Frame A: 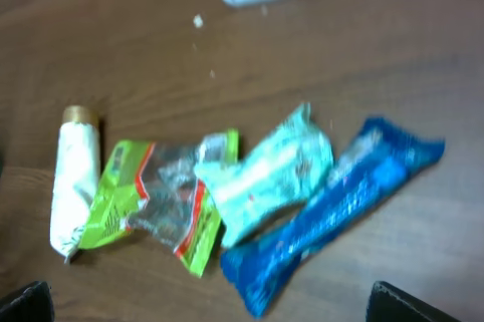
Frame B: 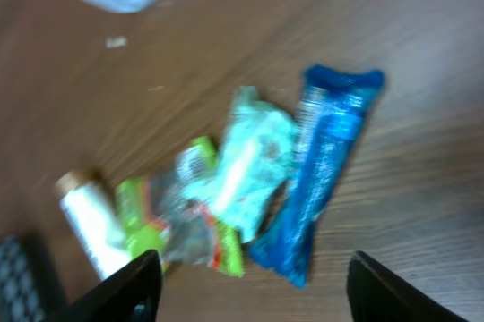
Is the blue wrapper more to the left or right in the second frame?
right
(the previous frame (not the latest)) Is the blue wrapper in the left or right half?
right
